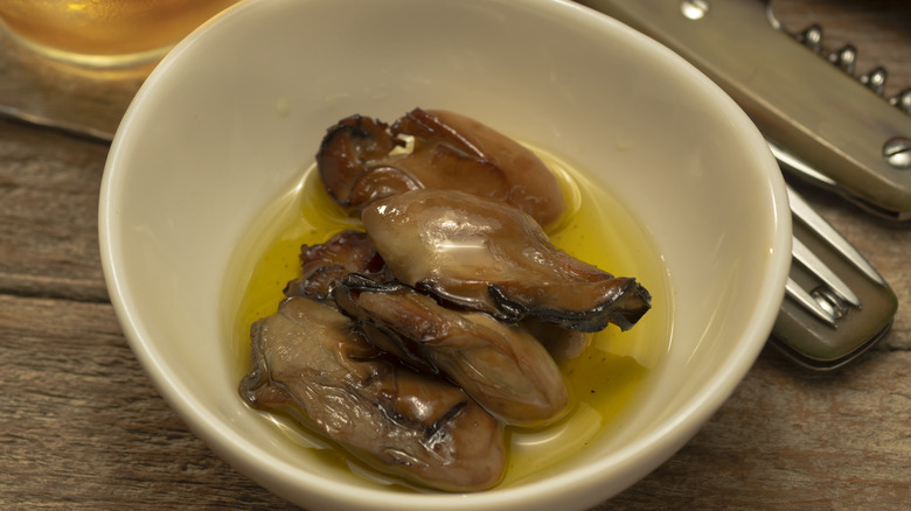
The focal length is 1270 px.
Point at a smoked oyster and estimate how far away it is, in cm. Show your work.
Position in the image: (496, 261)
Opposite edges: (363, 212), (641, 315)
Apparent size = sqrt((641 - 363)^2 + (315 - 212)^2) = 296 px
Actual size ≈ 4.5 cm
Depth = focal length * actual size / apparent size = 1270 * 4.5 / 296 = 19.3 cm
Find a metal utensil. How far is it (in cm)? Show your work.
Position in the image: (828, 295)
Opposite edges: (791, 188), (840, 365)
Apparent size = sqrt((840 - 791)^2 + (365 - 188)^2) = 184 px
Actual size ≈ 3.2 cm
Depth = focal length * actual size / apparent size = 1270 * 3.2 / 184 = 22.1 cm
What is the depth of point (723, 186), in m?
0.206
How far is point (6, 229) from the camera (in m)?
0.237
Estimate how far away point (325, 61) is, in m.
0.230
